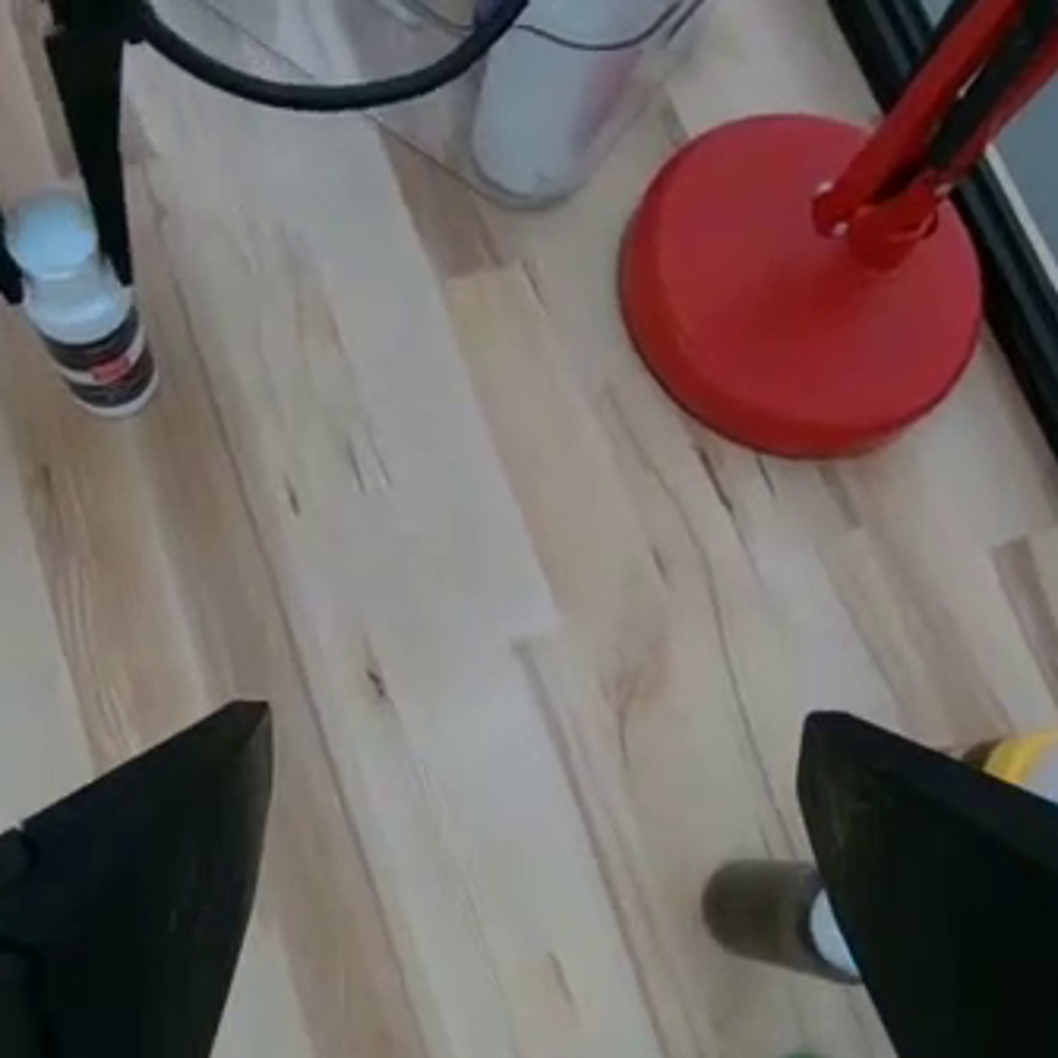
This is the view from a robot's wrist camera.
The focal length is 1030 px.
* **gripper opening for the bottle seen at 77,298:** 3 cm
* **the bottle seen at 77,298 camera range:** 31 cm
